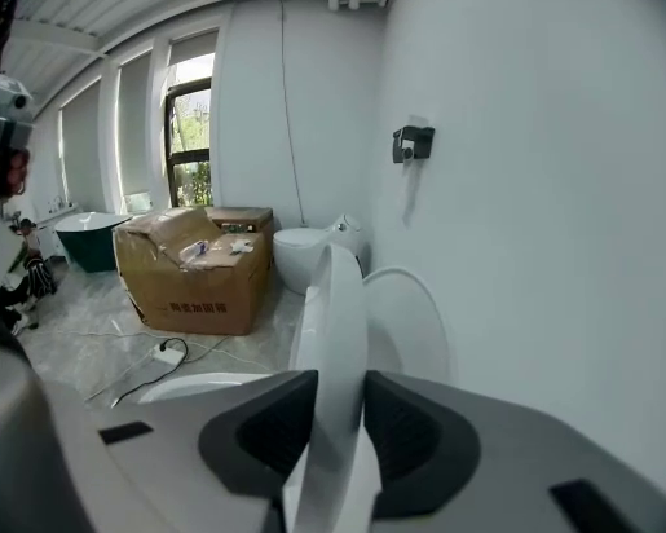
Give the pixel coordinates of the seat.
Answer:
(339,333)

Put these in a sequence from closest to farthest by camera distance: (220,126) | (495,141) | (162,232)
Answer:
(495,141) < (162,232) < (220,126)

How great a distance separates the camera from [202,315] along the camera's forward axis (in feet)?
3.220

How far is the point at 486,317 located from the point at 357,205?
1611 millimetres

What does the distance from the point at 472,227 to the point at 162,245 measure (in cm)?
130.9

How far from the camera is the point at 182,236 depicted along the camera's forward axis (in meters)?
1.000

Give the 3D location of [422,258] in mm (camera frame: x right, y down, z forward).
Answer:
(324, -32, 671)

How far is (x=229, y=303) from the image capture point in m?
0.976

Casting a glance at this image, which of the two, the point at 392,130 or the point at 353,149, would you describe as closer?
the point at 392,130

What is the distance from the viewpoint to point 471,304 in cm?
40.0

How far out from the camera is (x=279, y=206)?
1.830 meters

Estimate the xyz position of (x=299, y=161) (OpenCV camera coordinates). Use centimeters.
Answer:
(-30.7, -96.1, 165.0)

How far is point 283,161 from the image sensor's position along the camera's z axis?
164.8 cm

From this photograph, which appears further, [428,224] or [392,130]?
[392,130]

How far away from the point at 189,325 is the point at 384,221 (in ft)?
4.423

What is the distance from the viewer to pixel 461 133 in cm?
43.1

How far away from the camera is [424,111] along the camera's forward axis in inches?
24.56

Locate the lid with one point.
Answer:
(415, 322)

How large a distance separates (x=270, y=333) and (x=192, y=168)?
7.408 ft
